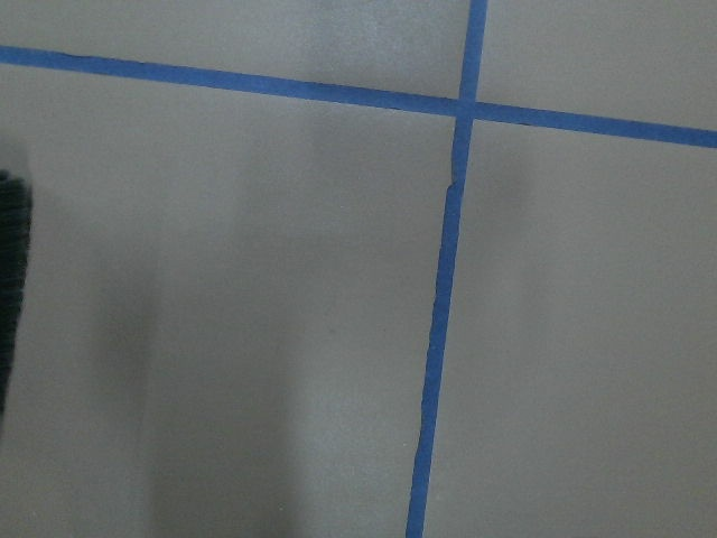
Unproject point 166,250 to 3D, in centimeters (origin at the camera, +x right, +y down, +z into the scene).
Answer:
(-11.3, -1.0, 30.2)

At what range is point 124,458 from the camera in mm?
306

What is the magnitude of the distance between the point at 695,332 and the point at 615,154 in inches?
4.64

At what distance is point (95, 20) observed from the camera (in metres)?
0.30

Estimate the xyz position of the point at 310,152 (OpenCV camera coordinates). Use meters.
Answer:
(-0.029, -0.067, 0.302)

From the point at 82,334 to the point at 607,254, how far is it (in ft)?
1.03

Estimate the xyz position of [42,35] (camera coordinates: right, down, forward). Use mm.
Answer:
(-183, -133, 296)

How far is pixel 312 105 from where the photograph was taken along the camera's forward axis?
301 millimetres

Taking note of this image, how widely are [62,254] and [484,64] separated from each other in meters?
0.27

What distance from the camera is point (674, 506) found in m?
0.32

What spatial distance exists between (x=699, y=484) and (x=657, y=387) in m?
0.07

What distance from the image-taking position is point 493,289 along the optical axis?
30.7cm

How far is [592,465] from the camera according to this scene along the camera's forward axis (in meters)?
0.31

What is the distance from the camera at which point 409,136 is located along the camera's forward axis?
11.93 inches

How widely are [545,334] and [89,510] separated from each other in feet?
0.95

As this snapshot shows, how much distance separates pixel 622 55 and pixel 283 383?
0.28 meters

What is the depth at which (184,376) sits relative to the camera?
30.5cm

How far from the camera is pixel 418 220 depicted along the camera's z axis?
0.30m
